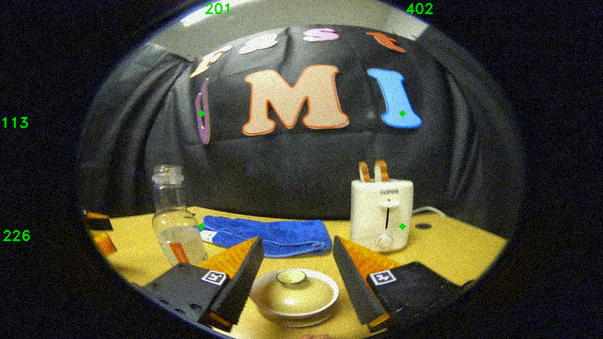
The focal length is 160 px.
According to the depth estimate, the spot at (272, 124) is 47.7 centimetres from the camera.
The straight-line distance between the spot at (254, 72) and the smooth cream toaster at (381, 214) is 71.9 centimetres.
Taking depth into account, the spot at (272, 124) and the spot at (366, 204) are 40.3 centimetres apart.
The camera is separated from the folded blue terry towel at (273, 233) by 33.7 centimetres.
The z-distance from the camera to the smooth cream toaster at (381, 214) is 23.6 centimetres.
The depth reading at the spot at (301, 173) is 49.7 centimetres.
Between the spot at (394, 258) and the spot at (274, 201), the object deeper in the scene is the spot at (274, 201).
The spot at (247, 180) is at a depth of 54.1 centimetres.
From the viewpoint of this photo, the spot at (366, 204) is 25.2 centimetres away.
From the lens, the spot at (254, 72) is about 48.8 centimetres away.
